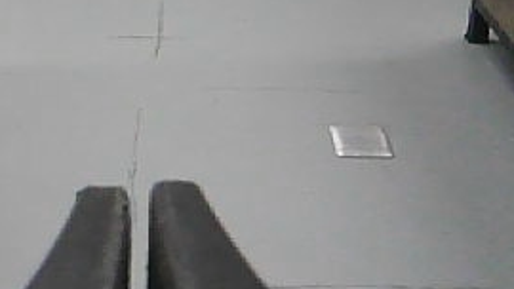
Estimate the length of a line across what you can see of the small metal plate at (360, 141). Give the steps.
Physical span ≈ 11.7 cm
Edge pixels: (332, 141), (389, 141)
Span in pixels = 389 − 332 = 57 px
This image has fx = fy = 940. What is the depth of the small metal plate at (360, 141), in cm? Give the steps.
Depth = focal length × physical span ÷ span in pixels = 940 × 11.7 ÷ 57 = 192.9 cm
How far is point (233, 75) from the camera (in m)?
2.26
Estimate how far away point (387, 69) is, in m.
2.26
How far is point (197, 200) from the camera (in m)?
0.11
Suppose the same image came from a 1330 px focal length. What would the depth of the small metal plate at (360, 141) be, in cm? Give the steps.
Depth = focal length × physical span ÷ span in pixels = 1330 × 11.7 ÷ 57 = 273.0 cm
